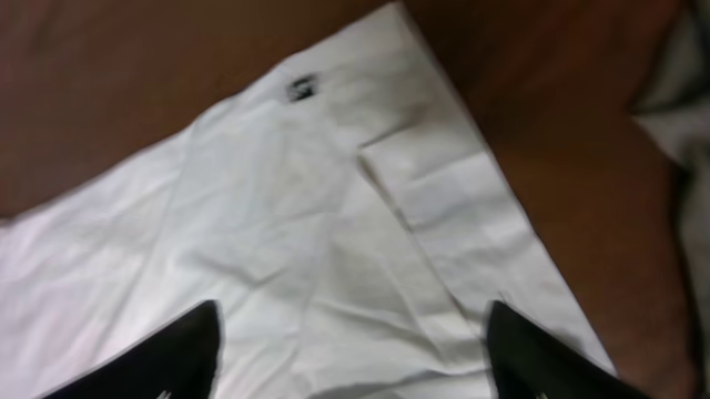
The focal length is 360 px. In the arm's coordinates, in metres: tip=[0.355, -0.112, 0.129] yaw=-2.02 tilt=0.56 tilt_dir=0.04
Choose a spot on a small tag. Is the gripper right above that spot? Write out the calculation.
Small tag: at (302, 89)
Where the gripper would land: (415, 266)
Error right in the image: about -0.077 m
Error up in the image: about 0.121 m
Image right, in the arm's axes = (cos(yaw), sin(yaw)) = (cos(-2.02), sin(-2.02)) = (-0.434, -0.901)
Image up, in the arm's axes = (-sin(yaw), cos(yaw)) = (0.901, -0.434)
Move = error right * image right + error up * image up = -0.077 * (-0.434, -0.901) + 0.121 * (0.901, -0.434) = (0.142, 0.017) m
New position = tip + move = (0.355, -0.112) + (0.142, 0.017) = (0.497, -0.095) m
Distance to move = sqrt(0.142^2 + 0.017^2) = 0.143 m
Lined up (within 0.02 m)? 0.143 >= 0.02, so no
